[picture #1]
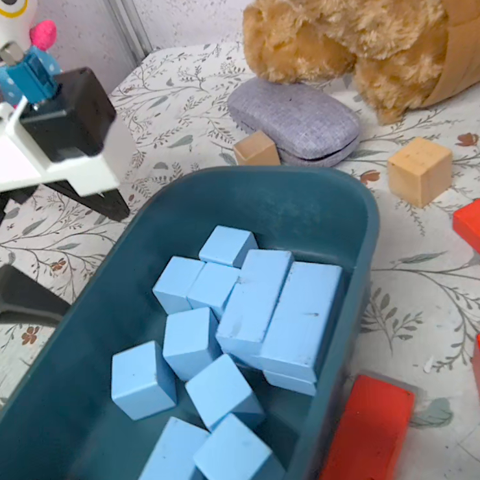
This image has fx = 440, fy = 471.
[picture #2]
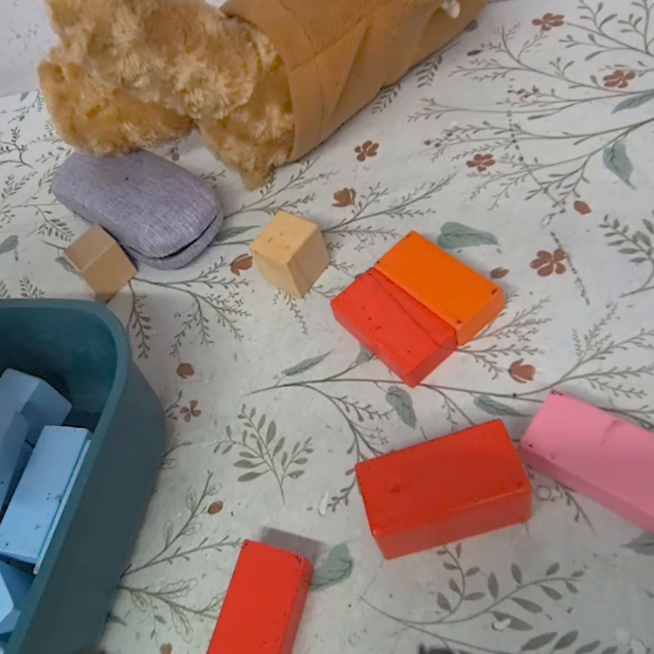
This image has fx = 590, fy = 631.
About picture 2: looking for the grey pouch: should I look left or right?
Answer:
left
